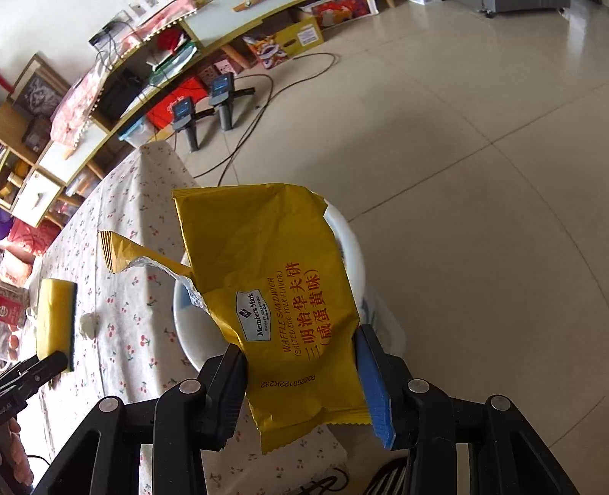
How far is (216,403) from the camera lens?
0.069 m

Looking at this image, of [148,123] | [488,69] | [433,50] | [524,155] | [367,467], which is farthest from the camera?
[148,123]

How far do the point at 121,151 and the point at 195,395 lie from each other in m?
1.649

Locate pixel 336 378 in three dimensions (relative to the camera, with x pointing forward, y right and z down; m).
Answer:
(0.105, 0.013, 0.051)

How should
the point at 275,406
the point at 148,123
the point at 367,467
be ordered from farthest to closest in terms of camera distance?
the point at 148,123
the point at 367,467
the point at 275,406

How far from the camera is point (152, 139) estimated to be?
111.2 cm

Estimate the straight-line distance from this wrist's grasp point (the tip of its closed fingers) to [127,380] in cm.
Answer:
27.0

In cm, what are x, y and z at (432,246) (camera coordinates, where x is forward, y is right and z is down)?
(51.8, 26.1, -2.0)

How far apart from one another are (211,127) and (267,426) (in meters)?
1.101

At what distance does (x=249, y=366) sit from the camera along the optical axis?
0.099 meters

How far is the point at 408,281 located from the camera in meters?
0.513

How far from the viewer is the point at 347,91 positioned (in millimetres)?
768

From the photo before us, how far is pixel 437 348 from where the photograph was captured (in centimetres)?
45.0

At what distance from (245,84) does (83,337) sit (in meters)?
1.117

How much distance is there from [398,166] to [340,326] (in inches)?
23.53

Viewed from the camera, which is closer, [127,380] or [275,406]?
[275,406]

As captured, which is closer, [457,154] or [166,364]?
[166,364]

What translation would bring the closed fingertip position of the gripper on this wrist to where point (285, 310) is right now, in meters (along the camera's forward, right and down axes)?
(-0.026, -0.009, -0.016)

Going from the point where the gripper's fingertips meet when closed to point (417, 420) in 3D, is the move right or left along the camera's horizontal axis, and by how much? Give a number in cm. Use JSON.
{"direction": "right", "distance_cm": 3.1}

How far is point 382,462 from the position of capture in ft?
1.315

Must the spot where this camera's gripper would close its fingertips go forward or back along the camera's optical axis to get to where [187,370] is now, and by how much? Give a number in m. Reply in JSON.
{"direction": "forward", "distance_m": 0.124}

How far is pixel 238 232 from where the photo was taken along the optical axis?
10.3 centimetres

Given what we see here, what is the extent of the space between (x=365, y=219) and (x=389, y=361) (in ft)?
1.742

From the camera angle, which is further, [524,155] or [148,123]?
[148,123]

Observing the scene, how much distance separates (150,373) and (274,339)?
0.761 ft

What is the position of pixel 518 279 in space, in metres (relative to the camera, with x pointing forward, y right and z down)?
(0.428, 0.428, 0.047)

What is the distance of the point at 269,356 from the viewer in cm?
9.9
